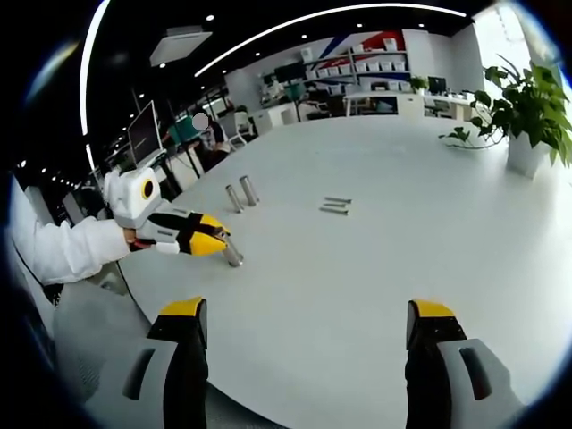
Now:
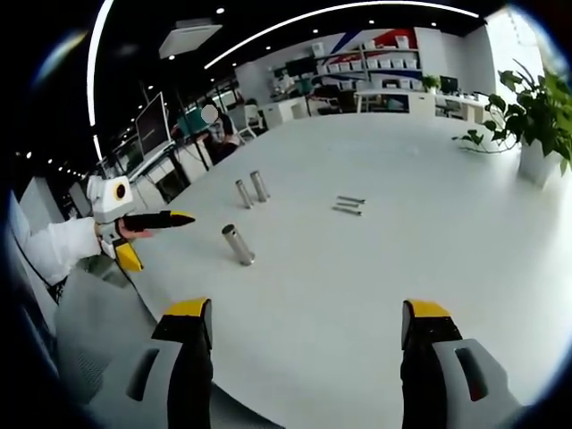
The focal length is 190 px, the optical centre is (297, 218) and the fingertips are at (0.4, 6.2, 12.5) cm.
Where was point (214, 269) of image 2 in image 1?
[205, 271]
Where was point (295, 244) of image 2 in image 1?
[284, 245]
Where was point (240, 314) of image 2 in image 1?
[232, 314]
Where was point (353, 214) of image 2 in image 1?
[341, 215]
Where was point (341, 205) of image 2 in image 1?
[327, 206]
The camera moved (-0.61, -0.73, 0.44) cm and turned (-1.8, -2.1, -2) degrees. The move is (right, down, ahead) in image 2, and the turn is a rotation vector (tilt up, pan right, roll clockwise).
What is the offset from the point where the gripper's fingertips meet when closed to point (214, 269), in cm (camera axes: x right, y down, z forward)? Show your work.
In image 1: (205, 271)
Lens distortion: too large to triangulate
Depth ≈ 27.3 cm
Right of the camera ≈ -13.1 cm
Down from the camera ≈ 8.1 cm
From the fingertips = (right, down, depth) − fingertips = (-13.1, 8.1, 27.3) − (0.4, 6.2, 12.5) = (-13.5, 1.9, 14.8) cm
Between the fingers? no
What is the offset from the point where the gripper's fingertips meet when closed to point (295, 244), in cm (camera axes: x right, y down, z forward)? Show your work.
In image 1: (284, 245)
Lens distortion: small
Without the rotation = (284, 245) rotated by (1.8, 2.1, 2) degrees = (290, 239)
Parallax in x = 290 − 295 = -5 px, too small to triangulate
Depth ≈ 27.6 cm
Right of the camera = (x − centre x) × depth ÷ focal length = (295 − 297) × 27.6 ÷ 190 = -0.3 cm
Down from the camera = (y − centre y) × depth ÷ focal length = (244 − 218) × 27.6 ÷ 190 = 3.8 cm
From the fingertips = (right, down, depth) − fingertips = (-0.3, 3.8, 27.6) − (0.4, 6.2, 12.5) = (-0.7, -2.4, 15.1) cm
Between the fingers? no
